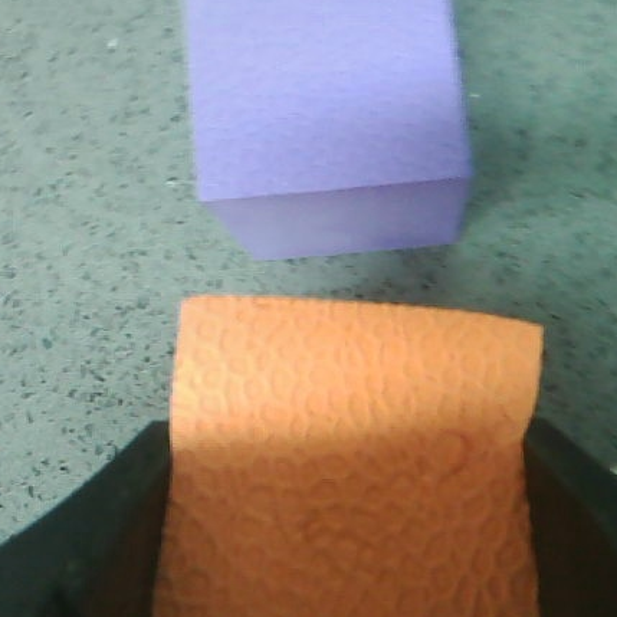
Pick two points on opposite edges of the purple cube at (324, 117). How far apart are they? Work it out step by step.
Physical span: about 6.0 cm
Opposite edges: (194, 128), (463, 107)
Span in the image = sqrt((463 - 194)^2 + (128 - 107)^2) = 270 px
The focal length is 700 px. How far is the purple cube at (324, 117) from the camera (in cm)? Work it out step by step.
Distance from the camera = focal length * physical span / span in the image = 700 * 6.0 / 270 = 15.6 cm
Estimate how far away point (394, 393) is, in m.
0.108
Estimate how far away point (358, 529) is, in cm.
10.2
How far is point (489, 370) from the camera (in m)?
0.110
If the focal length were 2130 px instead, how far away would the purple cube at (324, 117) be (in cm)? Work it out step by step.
Distance from the camera = focal length * physical span / span in the image = 2130 * 6.0 / 270 = 47.3 cm
